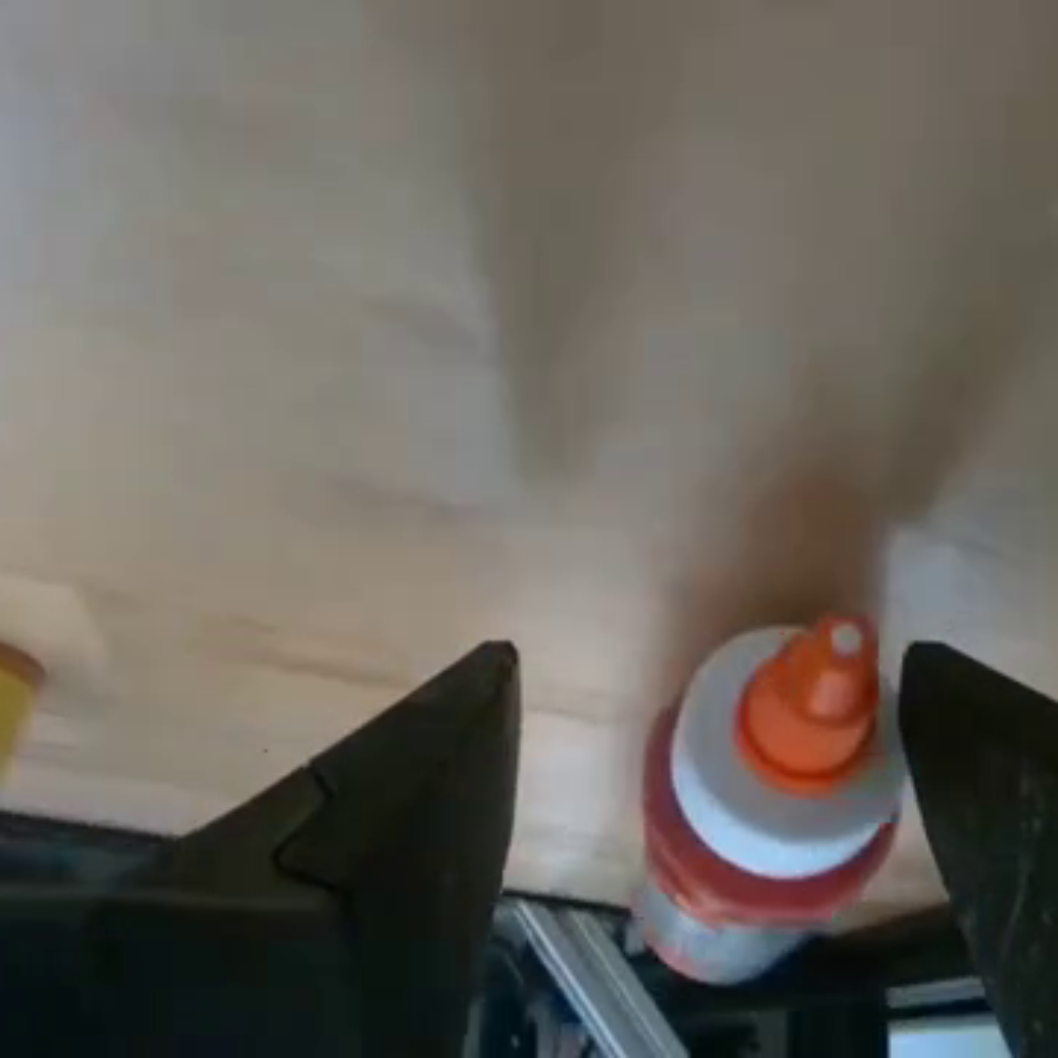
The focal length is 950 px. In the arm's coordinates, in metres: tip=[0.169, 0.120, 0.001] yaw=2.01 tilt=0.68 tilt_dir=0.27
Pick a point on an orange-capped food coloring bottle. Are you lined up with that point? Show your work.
Orange-capped food coloring bottle: pixel (768, 800)
Going straight down, the gripper lands at: (735, 690)
Gap right in the image ~ 0.006 m
Gap up in the image ~ 0.001 m
Image right, in the arm's axes = (cos(yaw), sin(yaw)) = (cos(2.01), sin(2.01)) = (-0.425, 0.905)
Image up, in the arm's axes = (-sin(yaw), cos(yaw)) = (-0.905, -0.425)
Move = gap right * image right + gap up * image up = 0.006 * (-0.425, 0.905) + 0.001 * (-0.905, -0.425) = (-0.003, 0.005) m
Target = tip + move = (0.169, 0.120) + (-0.003, 0.005) = (0.166, 0.125) m
Length of the move = sqrt((-0.003)**2 + 0.005**2) = 0.006 m
Lined up (within 0.02 m)? 0.006 < 0.02, so yes
